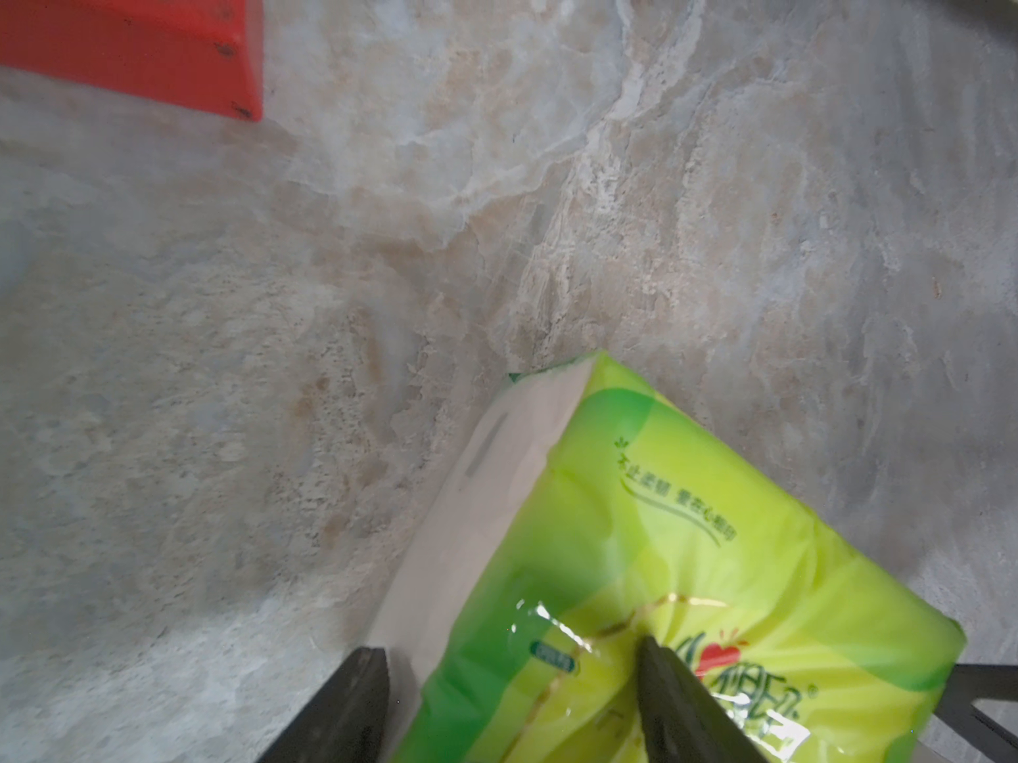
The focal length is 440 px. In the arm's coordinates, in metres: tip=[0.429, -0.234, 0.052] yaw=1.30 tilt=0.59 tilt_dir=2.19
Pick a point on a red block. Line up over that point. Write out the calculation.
Red block: at (167, 50)
Spot straight below the gripper: (518, 660)
Offset right in the image ≈ -0.064 m
Offset up in the image ≈ 0.113 m
Image right, in the arm's axes = (cos(yaw), sin(yaw)) = (cos(1.30), sin(1.30)) = (0.267, 0.964)
Image up, in the arm's axes = (-sin(yaw), cos(yaw)) = (-0.964, 0.267)
Move = offset right × image right + offset up × image up = -0.064 × (0.267, 0.964) + 0.113 × (-0.964, 0.267) = (-0.126, -0.032) m
Target = tip + move = (0.429, -0.234) + (-0.126, -0.032) = (0.303, -0.266) m
Distance to move = √((-0.126)² + (-0.032)²) = 0.130 m
Lined up to begin with (within 0.02 m)? 0.130 ≥ 0.02, so no
